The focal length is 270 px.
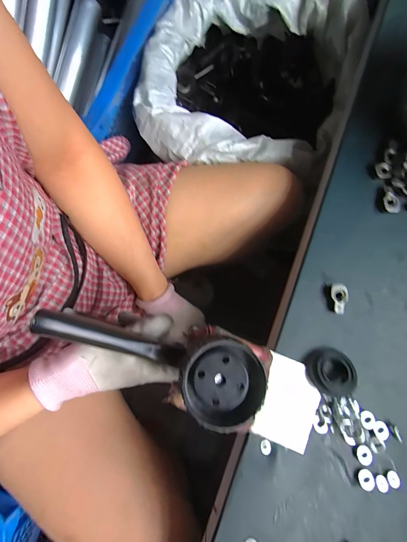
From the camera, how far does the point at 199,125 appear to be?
401 mm

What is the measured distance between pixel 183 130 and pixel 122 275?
0.23 meters

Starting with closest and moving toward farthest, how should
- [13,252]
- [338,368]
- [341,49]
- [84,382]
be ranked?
[13,252] < [84,382] < [338,368] < [341,49]

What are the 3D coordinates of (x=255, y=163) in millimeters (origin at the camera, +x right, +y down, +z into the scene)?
(75, -154, 398)

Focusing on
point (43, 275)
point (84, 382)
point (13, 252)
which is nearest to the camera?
point (13, 252)

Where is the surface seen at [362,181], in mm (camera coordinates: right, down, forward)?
(179, -101, 316)

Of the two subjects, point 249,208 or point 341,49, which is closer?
point 249,208

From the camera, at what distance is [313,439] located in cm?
25.8

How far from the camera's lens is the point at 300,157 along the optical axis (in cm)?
41.4

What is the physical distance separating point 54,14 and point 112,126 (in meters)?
0.38

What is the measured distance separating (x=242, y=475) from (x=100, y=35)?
86.3 cm

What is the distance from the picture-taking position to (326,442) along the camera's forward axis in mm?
258

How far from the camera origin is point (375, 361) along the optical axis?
0.924 ft

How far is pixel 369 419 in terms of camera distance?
263 millimetres

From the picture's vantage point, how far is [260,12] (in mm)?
484

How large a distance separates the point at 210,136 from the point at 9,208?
291mm

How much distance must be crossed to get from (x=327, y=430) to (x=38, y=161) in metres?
0.40

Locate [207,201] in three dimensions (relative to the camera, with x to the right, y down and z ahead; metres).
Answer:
(0.005, -0.098, 0.389)

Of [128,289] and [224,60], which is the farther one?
[224,60]

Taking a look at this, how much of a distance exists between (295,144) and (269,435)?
380mm

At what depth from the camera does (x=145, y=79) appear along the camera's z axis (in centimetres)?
42.1

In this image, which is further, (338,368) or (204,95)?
(204,95)

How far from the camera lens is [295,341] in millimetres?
276
